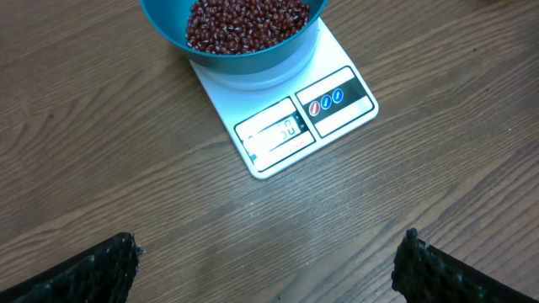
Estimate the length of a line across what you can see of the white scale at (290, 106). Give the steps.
Actual size ≈ 15.1 cm
Edge pixels: (224, 122), (347, 55)
Apparent size = √((347 − 224)² + (122 − 55)²) = 140 px
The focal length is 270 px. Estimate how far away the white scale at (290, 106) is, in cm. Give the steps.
Depth = focal length × actual size ÷ apparent size = 270 × 15.1 ÷ 140 = 29.1 cm
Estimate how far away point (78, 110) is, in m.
0.316
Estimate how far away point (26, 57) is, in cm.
33.7
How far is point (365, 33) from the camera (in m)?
0.326
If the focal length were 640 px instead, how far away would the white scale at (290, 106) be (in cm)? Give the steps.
Depth = focal length × actual size ÷ apparent size = 640 × 15.1 ÷ 140 = 69.0 cm
